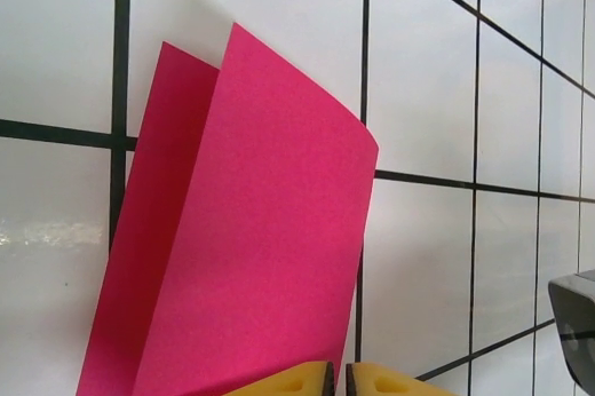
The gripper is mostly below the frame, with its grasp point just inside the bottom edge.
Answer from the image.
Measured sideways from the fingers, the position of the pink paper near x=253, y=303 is one inch left.
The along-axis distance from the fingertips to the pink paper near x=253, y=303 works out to two inches.
